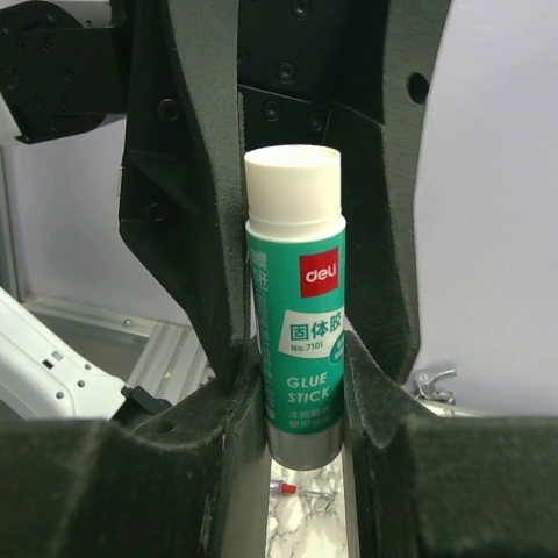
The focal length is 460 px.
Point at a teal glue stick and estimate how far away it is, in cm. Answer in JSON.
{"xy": [295, 227], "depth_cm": 8.0}
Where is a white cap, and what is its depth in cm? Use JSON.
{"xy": [293, 180], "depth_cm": 7.6}
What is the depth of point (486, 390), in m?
0.757
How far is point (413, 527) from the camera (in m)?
0.029
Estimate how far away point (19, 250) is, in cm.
62.6
